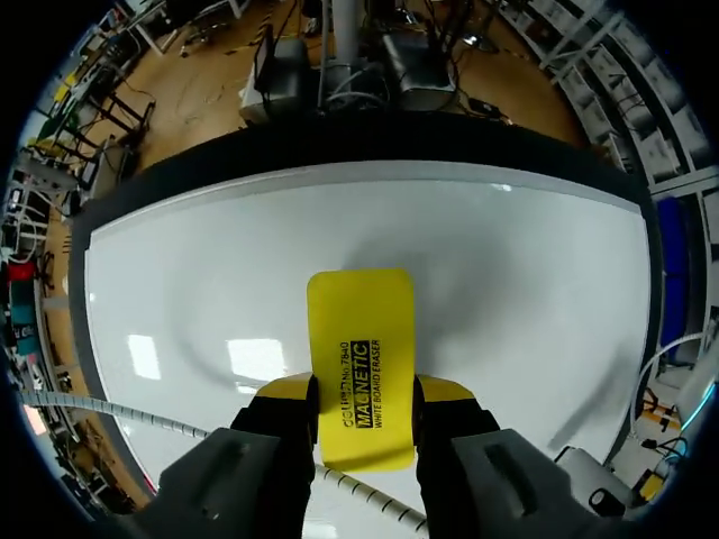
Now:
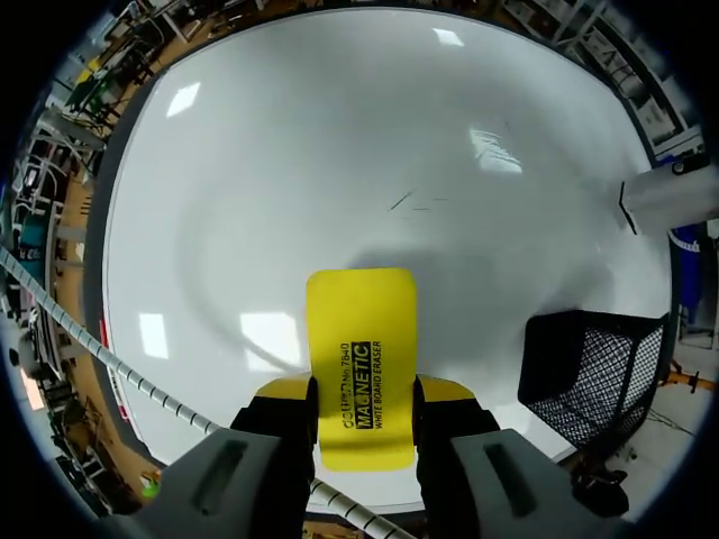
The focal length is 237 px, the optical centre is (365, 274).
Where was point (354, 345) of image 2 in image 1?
moved
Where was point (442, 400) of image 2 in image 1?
on the gripper
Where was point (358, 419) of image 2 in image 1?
moved
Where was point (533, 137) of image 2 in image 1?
hidden
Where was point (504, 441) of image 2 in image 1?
on the gripper
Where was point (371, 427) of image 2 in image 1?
moved
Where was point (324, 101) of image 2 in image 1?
hidden
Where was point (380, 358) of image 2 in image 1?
moved
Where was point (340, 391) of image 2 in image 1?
moved
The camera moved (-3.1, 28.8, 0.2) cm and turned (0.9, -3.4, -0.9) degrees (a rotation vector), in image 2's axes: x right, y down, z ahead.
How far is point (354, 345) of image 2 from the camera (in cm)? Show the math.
In image 1: it moved, so can't triangulate
Estimated depth ≈ 9.3 cm
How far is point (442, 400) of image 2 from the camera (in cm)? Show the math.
In image 1: it moves with the camera, so can't triangulate
Estimated depth ≈ 7.5 cm
